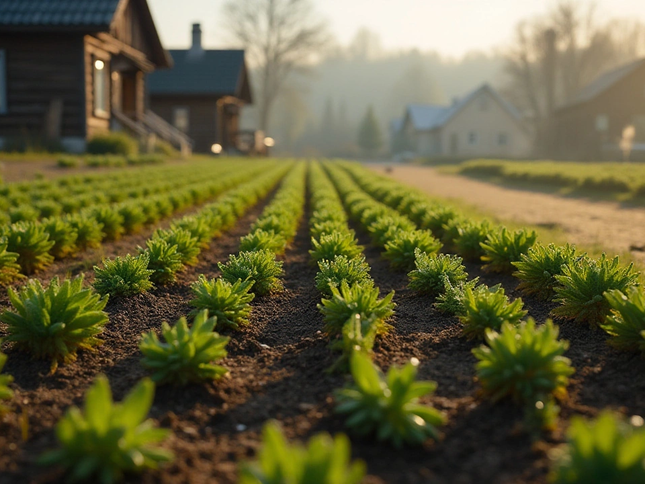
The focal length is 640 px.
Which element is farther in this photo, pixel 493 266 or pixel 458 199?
pixel 458 199

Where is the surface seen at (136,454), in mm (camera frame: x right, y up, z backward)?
(-635, -726, -2201)

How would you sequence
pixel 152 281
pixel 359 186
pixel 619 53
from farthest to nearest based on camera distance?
1. pixel 619 53
2. pixel 359 186
3. pixel 152 281

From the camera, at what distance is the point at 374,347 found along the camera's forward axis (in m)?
3.68

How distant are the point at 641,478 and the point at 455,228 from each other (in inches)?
206

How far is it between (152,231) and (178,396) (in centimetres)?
574

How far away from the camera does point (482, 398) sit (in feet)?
9.57

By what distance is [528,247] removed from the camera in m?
5.38

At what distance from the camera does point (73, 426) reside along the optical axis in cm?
221

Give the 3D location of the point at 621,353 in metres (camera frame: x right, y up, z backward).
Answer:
(1.66, -0.62, -3.48)

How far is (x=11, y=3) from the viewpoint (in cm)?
1829

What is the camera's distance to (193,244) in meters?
6.12

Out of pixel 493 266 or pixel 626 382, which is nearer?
pixel 626 382

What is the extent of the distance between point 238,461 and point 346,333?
108 cm

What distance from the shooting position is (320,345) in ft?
12.5

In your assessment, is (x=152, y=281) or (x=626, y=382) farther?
(x=152, y=281)

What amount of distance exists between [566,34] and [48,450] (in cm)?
6556

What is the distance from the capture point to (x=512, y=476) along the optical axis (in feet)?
7.48

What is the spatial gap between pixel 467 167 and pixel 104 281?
27203mm

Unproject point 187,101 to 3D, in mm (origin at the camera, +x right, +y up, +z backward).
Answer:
(-7033, 7361, -33642)

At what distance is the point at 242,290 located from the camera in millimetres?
4099

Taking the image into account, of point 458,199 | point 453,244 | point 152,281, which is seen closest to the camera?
point 152,281

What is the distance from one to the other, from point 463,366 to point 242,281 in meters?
1.90
